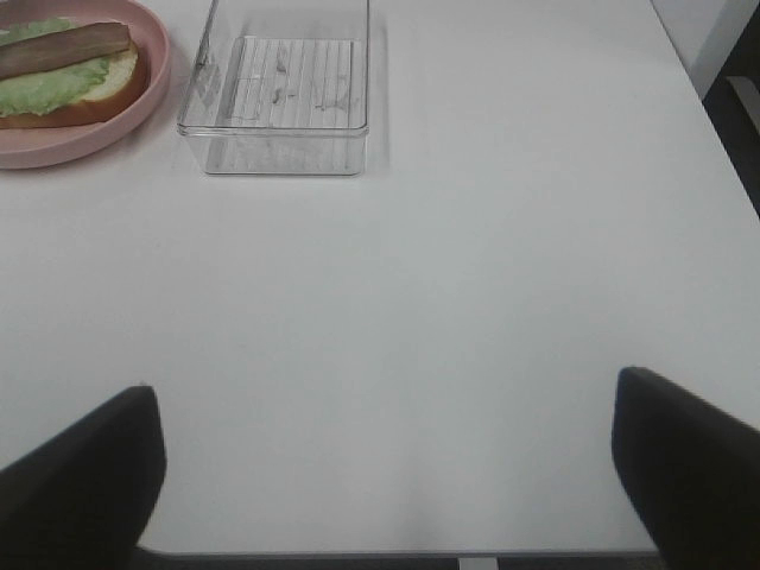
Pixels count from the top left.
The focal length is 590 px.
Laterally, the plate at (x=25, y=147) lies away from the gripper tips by 0.261 m left.
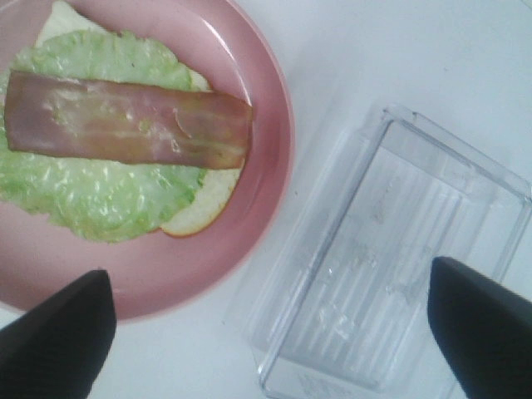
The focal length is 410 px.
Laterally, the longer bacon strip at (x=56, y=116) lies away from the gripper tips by 0.107 m left.
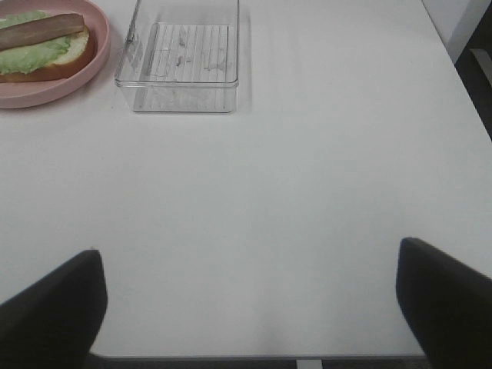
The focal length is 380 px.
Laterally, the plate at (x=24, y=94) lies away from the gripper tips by 0.235 m left.
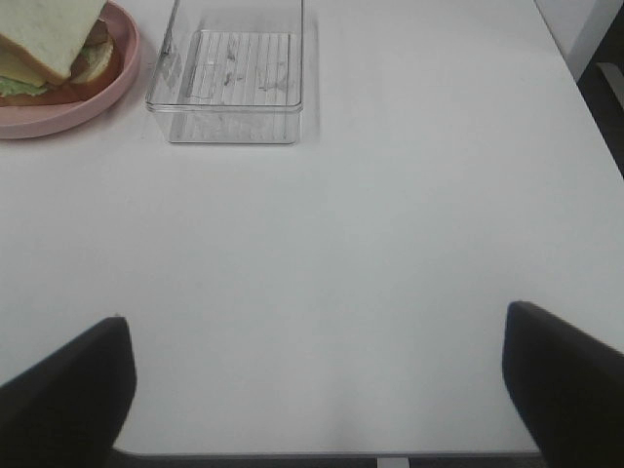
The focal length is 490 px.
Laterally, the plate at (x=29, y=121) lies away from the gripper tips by 0.237 m left.
